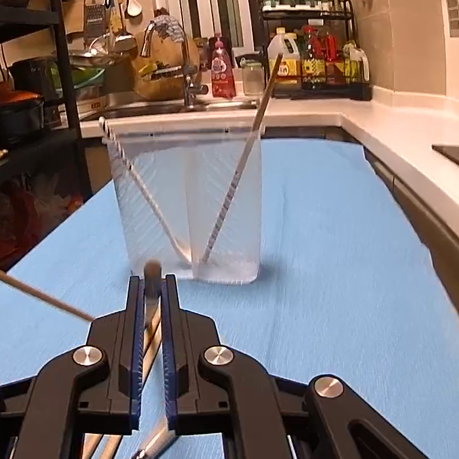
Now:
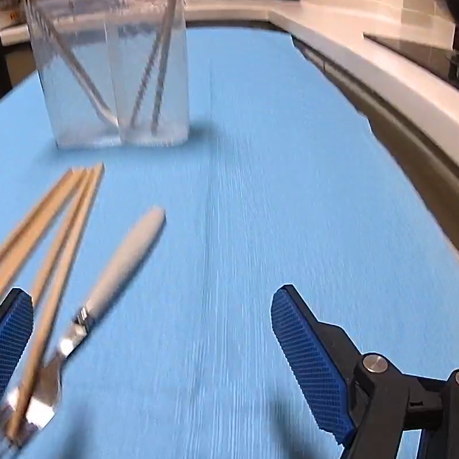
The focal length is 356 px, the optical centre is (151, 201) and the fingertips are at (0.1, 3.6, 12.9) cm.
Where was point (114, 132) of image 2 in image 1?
[186, 266]
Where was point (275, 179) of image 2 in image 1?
[334, 326]
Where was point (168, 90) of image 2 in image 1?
[241, 231]
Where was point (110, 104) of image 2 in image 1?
[184, 237]
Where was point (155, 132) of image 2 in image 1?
[227, 269]
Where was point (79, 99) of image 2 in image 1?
[154, 224]
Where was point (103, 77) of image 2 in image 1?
[178, 207]
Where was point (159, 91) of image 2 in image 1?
[232, 232]
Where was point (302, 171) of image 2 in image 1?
[360, 317]
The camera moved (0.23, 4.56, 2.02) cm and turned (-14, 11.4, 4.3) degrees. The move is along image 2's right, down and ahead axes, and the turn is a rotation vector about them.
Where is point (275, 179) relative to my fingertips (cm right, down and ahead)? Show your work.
In image 1: (334, 326)
Lens distortion: too large to triangulate
Estimated depth ≈ 27.9 cm
Right of the camera ≈ 10.2 cm
Down from the camera ≈ -1.8 cm
Offset = (right, down, depth) − fingertips = (10.2, -1.8, 27.9) − (0.1, 3.6, 12.9) = (10.1, -5.4, 15.0) cm
Is that point where the fingertips would close? no
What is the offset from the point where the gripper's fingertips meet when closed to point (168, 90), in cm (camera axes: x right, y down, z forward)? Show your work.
In image 1: (241, 231)
Lens distortion: too large to triangulate
Estimated depth ≈ 31.9 cm
Right of the camera ≈ 1.6 cm
Down from the camera ≈ -10.4 cm
Offset = (right, down, depth) − fingertips = (1.6, -10.4, 31.9) − (0.1, 3.6, 12.9) = (1.5, -14.0, 19.0) cm
Is that point where the fingertips would close? no
